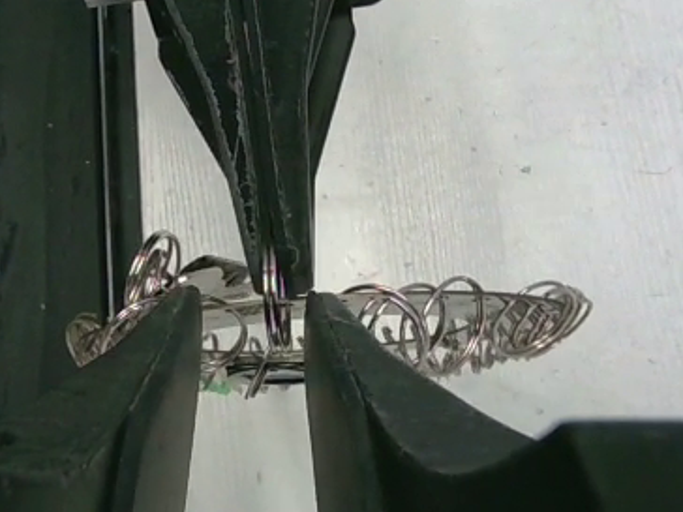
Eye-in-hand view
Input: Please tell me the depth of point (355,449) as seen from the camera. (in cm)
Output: 8
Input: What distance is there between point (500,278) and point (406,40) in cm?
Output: 15
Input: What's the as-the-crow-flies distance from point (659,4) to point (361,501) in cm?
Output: 45
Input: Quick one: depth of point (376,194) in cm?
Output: 42
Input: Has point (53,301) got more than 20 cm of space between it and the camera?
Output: Yep
